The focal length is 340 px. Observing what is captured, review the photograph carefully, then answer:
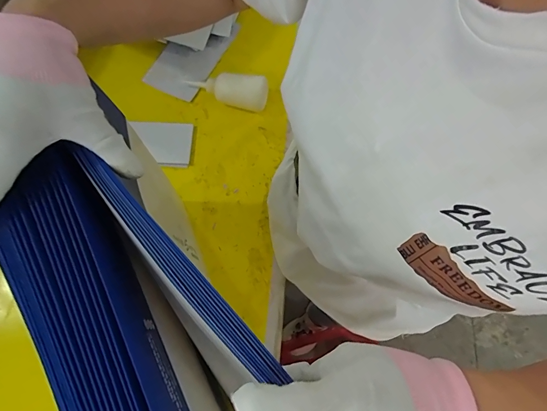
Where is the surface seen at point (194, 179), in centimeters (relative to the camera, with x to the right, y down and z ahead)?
(-14.4, -4.8, 61.3)

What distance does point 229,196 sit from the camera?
60.6cm

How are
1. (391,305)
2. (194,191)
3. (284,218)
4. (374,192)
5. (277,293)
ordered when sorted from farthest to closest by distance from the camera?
(194,191), (277,293), (284,218), (391,305), (374,192)

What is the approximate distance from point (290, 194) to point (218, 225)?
0.625 feet

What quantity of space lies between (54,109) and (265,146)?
450 millimetres

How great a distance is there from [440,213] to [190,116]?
1.833 feet

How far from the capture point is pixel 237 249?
575 millimetres

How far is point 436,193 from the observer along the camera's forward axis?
0.193 meters

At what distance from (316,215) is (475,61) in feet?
0.560

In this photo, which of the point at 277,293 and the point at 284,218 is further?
the point at 277,293

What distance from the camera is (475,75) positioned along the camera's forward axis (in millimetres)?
170

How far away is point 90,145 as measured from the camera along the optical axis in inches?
9.20

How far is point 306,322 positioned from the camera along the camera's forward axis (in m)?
1.200

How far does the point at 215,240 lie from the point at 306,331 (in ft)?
2.447

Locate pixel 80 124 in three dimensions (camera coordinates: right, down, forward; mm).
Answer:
(-130, -54, 226)

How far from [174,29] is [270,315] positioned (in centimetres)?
42.0

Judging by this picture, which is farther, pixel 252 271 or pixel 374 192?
pixel 252 271

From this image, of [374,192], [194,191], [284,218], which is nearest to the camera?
[374,192]

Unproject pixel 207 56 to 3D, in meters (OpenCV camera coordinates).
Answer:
(-0.136, -0.304, 0.689)

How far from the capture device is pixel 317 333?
117.0 cm

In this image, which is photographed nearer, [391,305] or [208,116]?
[391,305]

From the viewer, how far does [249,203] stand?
1.982ft

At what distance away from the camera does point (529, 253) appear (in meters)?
0.169
